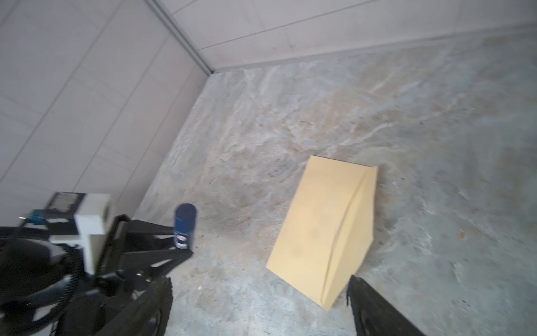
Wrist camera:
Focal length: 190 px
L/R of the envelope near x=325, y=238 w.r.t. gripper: right
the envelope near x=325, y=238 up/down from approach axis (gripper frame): 13.3 centimeters down
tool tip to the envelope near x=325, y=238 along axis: 17.6 centimeters
